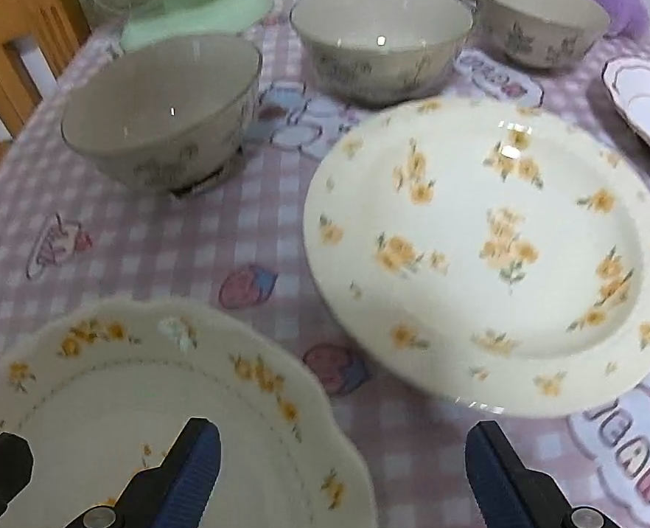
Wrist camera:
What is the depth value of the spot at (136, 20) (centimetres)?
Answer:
The distance from the camera to the spot at (136, 20) is 43 cm.
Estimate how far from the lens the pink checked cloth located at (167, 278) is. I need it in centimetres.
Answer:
The distance from the camera to the pink checked cloth located at (167, 278) is 25 cm.
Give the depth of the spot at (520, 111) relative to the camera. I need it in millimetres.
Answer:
The estimated depth of the spot at (520, 111) from the camera is 267 mm.
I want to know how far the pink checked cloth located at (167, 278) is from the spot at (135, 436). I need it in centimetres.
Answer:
Measured point to point, the pink checked cloth located at (167, 278) and the spot at (135, 436) are 9 cm apart.
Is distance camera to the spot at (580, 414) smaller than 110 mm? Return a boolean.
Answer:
False
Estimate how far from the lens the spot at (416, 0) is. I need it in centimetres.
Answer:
In this image, the depth of the spot at (416, 0) is roughly 31 cm.
